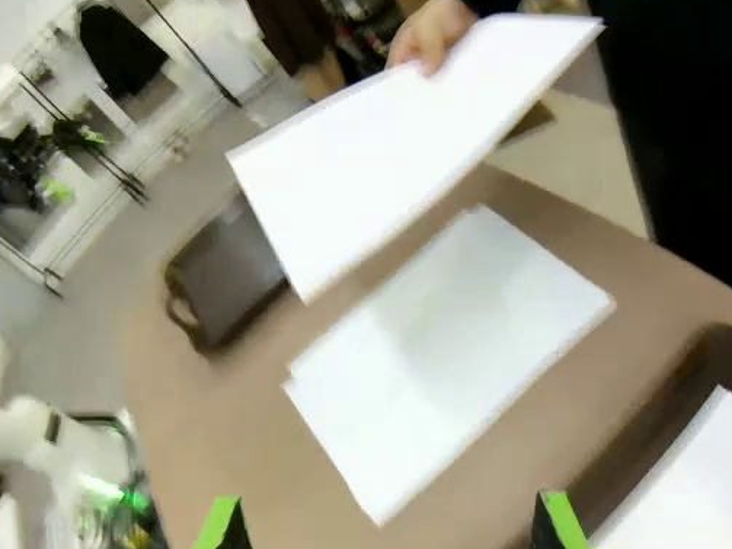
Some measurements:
[request] For a 60 centimetres opening, is the sheet @ (428, 360) narrow enough?
[reply] Yes
